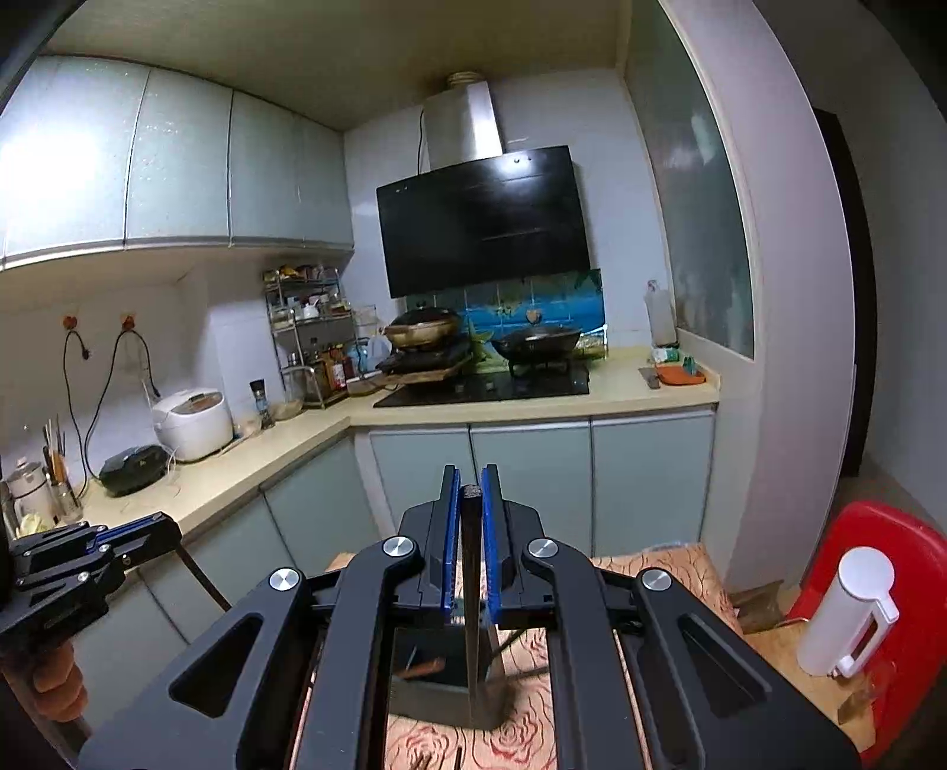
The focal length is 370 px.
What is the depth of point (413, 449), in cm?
118.2
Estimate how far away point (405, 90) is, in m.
1.234
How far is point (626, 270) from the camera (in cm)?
134.3
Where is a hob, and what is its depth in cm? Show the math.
Pixel: (486, 385)
Endpoints: (393, 391), (589, 377)
Apparent size = sqrt((589 - 393)**2 + (391 - 377)**2) = 196 px
Physical size ~ 74.8 cm
Distance = focal length * physical size / apparent size = 370 * 74.8 / 196 = 141.2 cm
